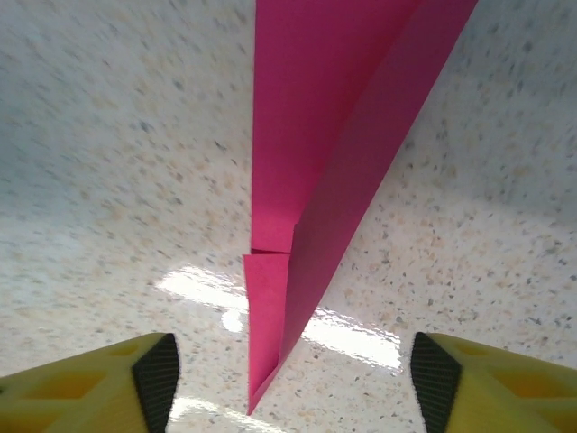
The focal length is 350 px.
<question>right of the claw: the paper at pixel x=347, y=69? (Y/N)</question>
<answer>Y</answer>
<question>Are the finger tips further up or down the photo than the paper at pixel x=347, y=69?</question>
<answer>down</answer>
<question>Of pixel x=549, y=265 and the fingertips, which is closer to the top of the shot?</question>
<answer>pixel x=549, y=265</answer>
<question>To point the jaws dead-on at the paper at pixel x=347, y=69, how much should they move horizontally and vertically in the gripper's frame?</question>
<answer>0.8 in right and 2.5 in up</answer>
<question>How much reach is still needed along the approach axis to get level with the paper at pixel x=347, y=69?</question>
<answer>~3.3 in</answer>
